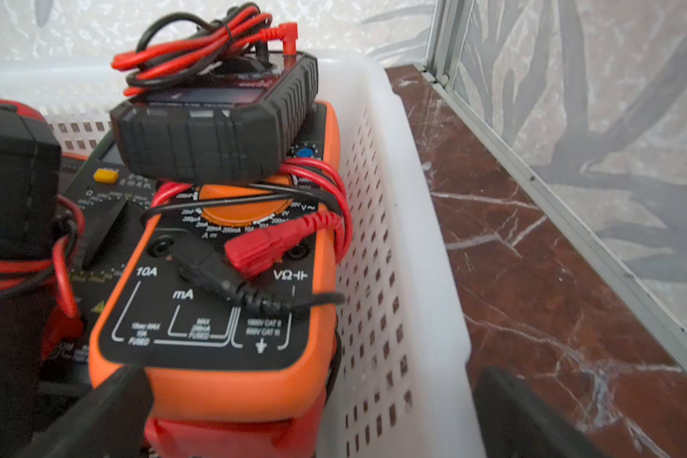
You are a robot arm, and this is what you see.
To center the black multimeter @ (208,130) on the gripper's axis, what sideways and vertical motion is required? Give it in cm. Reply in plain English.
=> The sideways and vertical offset from the gripper's axis to the black multimeter @ (208,130) is 3.5 cm to the left and 5.0 cm up.
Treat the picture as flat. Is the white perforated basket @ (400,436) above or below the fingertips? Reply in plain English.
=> In the picture, the white perforated basket @ (400,436) is below the fingertips.
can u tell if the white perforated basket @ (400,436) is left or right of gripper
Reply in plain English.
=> With respect to the fingers, the white perforated basket @ (400,436) is located on the right.
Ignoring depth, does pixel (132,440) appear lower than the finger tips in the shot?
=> Yes.
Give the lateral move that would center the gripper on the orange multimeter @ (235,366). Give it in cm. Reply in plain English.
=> In the left-right direction, the orange multimeter @ (235,366) is displaced from the claw by 2.0 cm to the left.
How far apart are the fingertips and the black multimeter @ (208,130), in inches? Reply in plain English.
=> The black multimeter @ (208,130) lies roughly 3.1 in from the fingertips.
